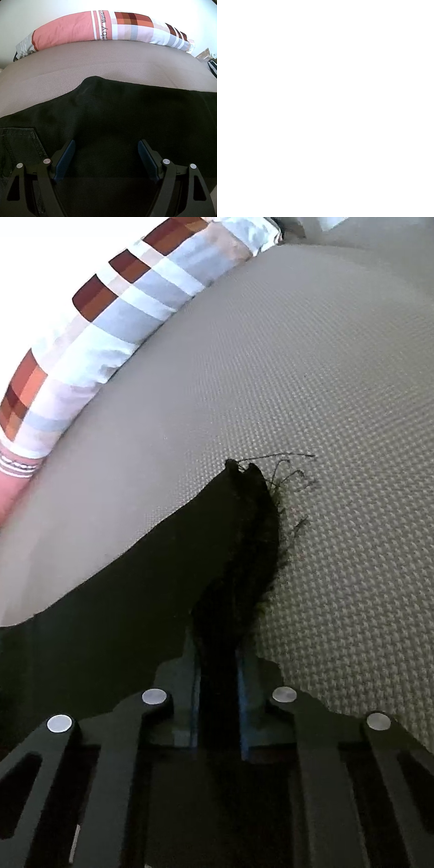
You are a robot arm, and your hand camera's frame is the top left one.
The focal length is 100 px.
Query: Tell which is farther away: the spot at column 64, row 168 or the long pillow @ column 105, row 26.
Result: The long pillow @ column 105, row 26.
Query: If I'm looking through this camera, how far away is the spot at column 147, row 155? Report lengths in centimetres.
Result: About 7.9 centimetres.
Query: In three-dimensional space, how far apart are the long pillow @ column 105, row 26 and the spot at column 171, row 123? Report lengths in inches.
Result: About 16.4 inches.
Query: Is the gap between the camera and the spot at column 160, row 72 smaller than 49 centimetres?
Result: Yes.
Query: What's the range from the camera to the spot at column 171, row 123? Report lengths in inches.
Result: About 5.1 inches.
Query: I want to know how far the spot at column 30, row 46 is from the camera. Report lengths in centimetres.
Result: About 31.9 centimetres.
